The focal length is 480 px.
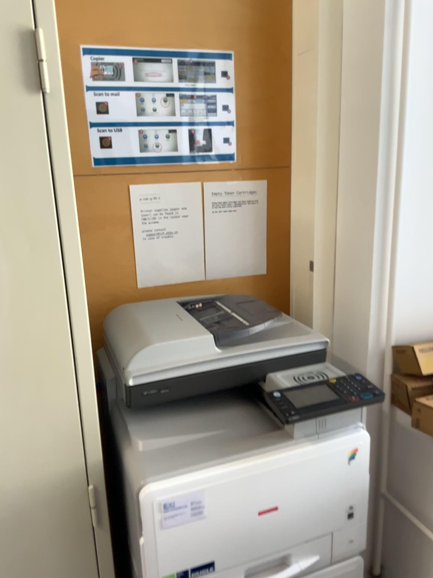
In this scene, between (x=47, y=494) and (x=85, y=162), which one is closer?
(x=47, y=494)

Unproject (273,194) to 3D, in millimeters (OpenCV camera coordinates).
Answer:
(174, -269, 1458)

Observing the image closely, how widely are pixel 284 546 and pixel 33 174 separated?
2.83 ft

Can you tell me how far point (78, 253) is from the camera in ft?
2.77

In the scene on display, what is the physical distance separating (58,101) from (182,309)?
59 centimetres

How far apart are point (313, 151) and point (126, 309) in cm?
65

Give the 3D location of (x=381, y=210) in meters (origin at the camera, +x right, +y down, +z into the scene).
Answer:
(0.40, -0.18, 1.16)

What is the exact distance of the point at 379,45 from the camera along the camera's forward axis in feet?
3.55

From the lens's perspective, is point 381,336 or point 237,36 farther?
point 237,36

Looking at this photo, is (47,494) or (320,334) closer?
(47,494)

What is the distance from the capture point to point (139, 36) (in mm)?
1254

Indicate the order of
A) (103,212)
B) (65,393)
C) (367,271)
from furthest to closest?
(103,212)
(367,271)
(65,393)

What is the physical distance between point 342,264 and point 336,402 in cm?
48

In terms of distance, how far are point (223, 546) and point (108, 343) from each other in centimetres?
49

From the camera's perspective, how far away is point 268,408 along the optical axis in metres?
1.07

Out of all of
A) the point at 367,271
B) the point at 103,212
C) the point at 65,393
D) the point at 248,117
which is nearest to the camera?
the point at 65,393

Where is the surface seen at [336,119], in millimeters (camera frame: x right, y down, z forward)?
(309, -418, 1229)

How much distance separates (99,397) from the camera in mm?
1109

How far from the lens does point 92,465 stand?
917mm

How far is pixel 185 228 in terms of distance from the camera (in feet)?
4.64

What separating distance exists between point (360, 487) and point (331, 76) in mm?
980

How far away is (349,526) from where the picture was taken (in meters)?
1.03

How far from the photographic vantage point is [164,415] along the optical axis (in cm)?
105
